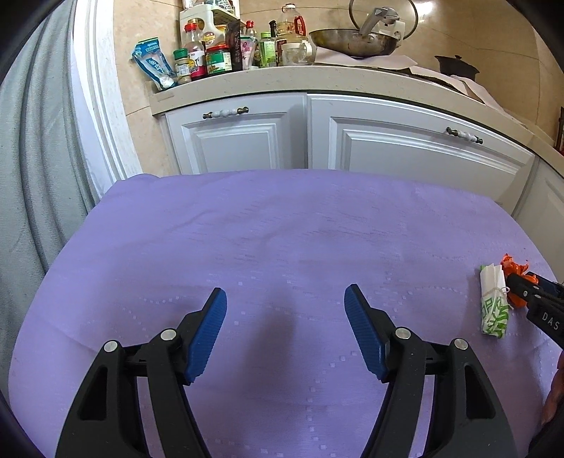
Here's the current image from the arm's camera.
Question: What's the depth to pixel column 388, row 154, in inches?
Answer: About 17.3 in from the camera.

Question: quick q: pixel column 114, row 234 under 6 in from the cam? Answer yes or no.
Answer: no

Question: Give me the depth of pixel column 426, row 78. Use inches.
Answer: I'd estimate 14.4 in.

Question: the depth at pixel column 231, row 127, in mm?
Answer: The depth is 490 mm.

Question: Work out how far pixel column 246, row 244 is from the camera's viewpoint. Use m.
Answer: I'd say 0.210 m.

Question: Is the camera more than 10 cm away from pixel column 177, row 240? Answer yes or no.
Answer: yes

